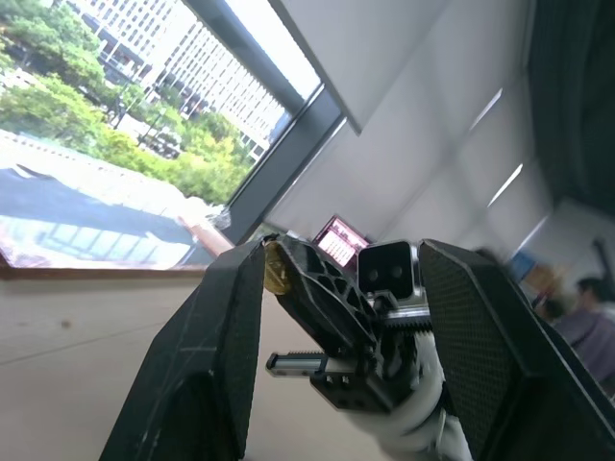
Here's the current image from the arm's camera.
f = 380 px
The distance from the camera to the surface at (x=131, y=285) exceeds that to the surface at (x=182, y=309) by 16.1 inches.
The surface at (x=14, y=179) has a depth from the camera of 21.2 inches.
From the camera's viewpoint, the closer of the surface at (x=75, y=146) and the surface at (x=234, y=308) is the surface at (x=234, y=308).
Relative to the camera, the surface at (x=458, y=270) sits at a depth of 3.1 inches.
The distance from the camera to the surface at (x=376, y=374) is 7.1 inches.
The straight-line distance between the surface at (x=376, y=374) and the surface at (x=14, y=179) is 23.6 inches.
